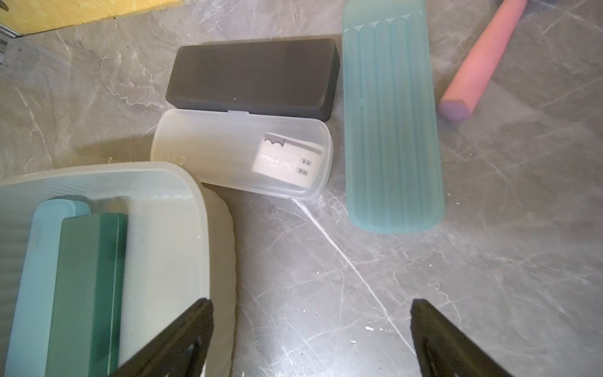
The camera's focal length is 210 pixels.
Teleop check — nudging the hand 91 millimetres forward, would it still be short of the black case at (277,77)?
Yes.

how far left right up down to get on the black case at (277,77)
(in millimeters) Roughly is fine. Reply in plain English.
I'd say 33 millimetres left and 86 millimetres up.

lateral/vertical alignment correction for the pale blue ribbed pencil case at (394,191)
(in millimeters) Roughly is fine. Reply in plain English.
Move the gripper 76 millimetres right and 2 millimetres up.

How far away along the pointing direction is the pale blue ribbed pencil case at (394,191) from the gripper fingertips in millimeters? Roughly is fine. Reply in plain English.
About 106 millimetres.

